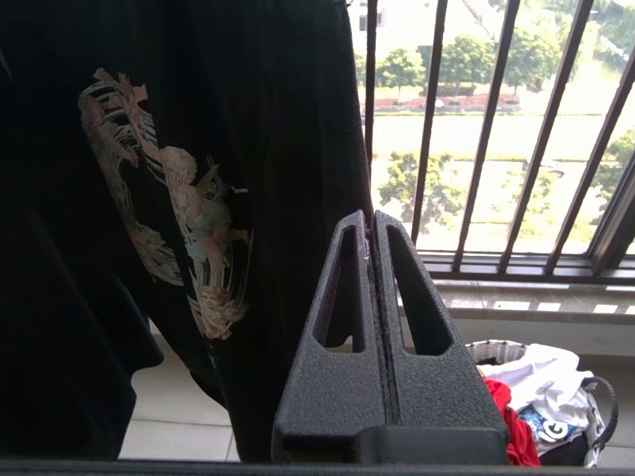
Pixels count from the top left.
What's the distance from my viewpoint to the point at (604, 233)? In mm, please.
approx. 1103 mm
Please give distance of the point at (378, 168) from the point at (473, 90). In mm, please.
approx. 269 mm
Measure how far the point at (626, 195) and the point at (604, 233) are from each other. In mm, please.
approx. 126 mm
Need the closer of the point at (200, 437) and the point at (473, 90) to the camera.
the point at (473, 90)
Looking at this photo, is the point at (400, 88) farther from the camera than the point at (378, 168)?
no
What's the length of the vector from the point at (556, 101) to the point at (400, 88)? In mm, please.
approx. 320 mm
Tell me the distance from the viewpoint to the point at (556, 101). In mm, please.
approx. 862 mm
